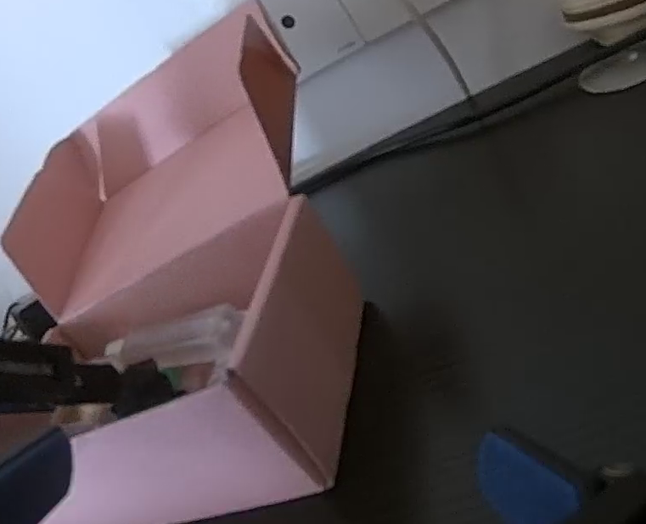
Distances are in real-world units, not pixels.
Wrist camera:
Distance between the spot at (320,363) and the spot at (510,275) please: 8.3 cm
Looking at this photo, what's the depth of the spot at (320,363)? 22.4 cm
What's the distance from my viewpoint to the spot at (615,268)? 20.7 cm
